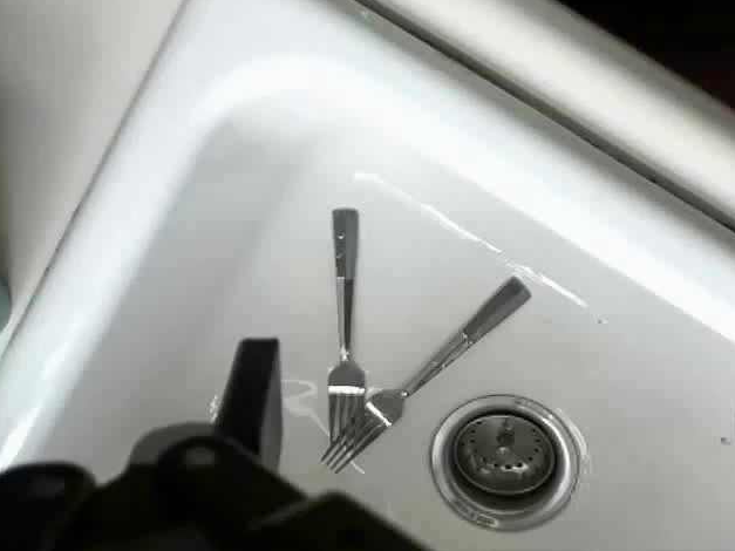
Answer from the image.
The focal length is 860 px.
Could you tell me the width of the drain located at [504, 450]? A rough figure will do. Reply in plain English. Close to 115 millimeters.
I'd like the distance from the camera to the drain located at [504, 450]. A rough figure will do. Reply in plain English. Around 680 millimeters.
